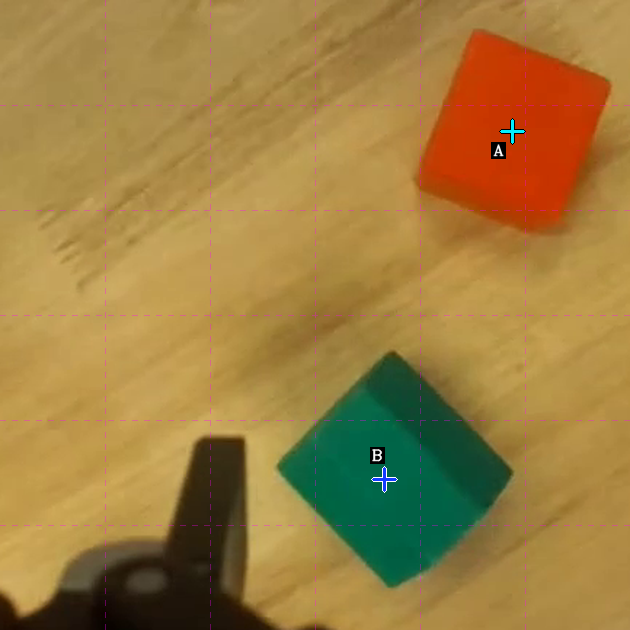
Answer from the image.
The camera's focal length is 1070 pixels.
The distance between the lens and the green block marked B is nine inches.
